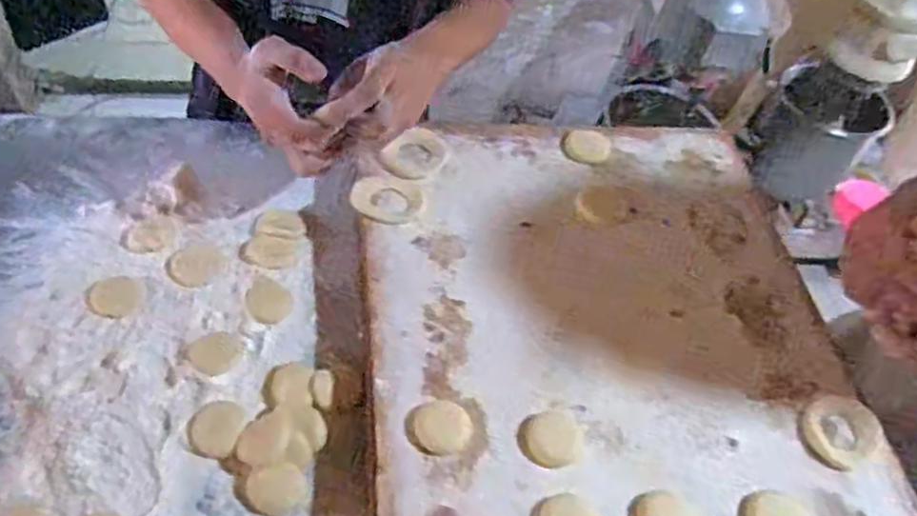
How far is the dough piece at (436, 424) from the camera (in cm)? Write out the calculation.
Edges: (405, 427), (474, 427)
Physical span ~ 5.3 cm
Apparent span = 474 - 405 = 69 px
Focal length ~ 720 px
Depth = focal length * physical span / apparent span = 720 * 5.3 / 69 = 55.3 cm
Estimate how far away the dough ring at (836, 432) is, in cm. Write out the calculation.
Edges: (799, 432), (883, 433)
Physical span ~ 6.7 cm
Apparent span = sqrt((883 - 799)**2 + (433 - 432)**2) = 84 px
Depth = focal length * physical span / apparent span = 720 * 6.7 / 84 = 57.4 cm
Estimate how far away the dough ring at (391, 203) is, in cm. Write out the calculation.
Edges: (350, 190), (424, 209)
Physical span ~ 7.3 cm
Apparent span = sqrt((424 - 350)**2 + (209 - 190)**2) = 76 px
Depth = focal length * physical span / apparent span = 720 * 7.3 / 76 = 69.2 cm
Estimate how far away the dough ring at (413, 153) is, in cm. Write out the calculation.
Edges: (378, 153), (447, 153)
Physical span ~ 7.2 cm
Apparent span = 447 - 378 = 69 px
Depth = focal length * physical span / apparent span = 720 * 7.2 / 69 = 75.1 cm
